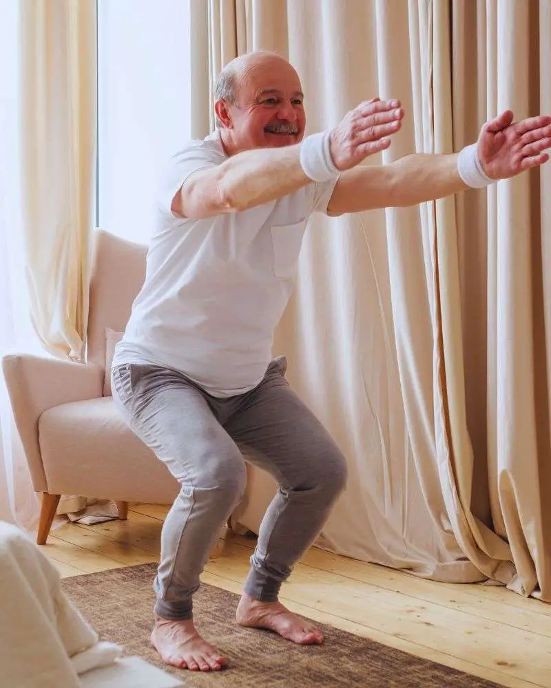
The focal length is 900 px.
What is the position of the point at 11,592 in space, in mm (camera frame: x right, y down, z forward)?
(-368, 347, 1260)

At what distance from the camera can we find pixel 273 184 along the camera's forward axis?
1.55 meters

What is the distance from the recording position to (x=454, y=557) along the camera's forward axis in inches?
104

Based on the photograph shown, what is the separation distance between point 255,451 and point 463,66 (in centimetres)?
127

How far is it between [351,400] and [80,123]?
161 centimetres

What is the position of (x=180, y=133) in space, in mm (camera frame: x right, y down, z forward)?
(-388, -866, 3705)

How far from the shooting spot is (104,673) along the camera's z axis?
139 cm

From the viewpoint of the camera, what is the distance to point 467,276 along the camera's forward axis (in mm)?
2639

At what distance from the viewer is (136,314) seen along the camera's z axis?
6.77 ft

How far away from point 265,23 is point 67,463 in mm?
1593

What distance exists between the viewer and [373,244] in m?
2.84

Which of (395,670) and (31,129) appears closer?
(395,670)

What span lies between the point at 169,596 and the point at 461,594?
0.94m

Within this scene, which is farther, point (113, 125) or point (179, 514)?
point (113, 125)

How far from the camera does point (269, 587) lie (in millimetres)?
2131

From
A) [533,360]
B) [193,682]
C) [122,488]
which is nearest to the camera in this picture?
[193,682]

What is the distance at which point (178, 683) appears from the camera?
4.65ft

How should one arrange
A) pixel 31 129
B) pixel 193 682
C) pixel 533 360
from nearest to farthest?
1. pixel 193 682
2. pixel 533 360
3. pixel 31 129

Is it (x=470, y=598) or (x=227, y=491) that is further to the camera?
(x=470, y=598)

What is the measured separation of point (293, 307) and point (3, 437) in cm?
118

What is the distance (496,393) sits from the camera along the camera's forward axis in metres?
2.49

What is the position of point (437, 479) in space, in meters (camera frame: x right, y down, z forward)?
(0.48, 0.40, 2.69)

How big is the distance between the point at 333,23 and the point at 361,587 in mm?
1715
